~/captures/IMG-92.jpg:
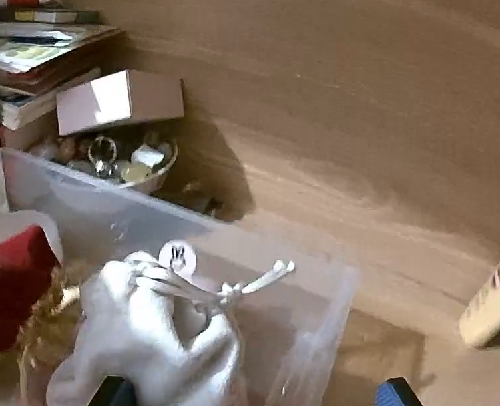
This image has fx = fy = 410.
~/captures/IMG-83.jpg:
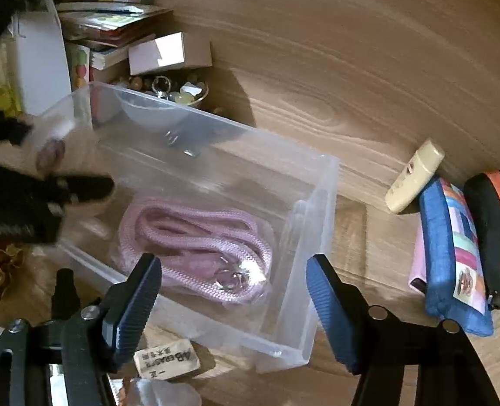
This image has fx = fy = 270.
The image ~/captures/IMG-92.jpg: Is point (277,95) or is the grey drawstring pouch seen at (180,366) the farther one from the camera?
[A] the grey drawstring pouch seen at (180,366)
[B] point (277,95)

[B]

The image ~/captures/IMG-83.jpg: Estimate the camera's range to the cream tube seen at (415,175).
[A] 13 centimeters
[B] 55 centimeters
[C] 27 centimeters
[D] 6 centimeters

[C]

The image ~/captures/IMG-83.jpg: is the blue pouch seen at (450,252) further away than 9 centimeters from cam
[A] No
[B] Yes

[B]

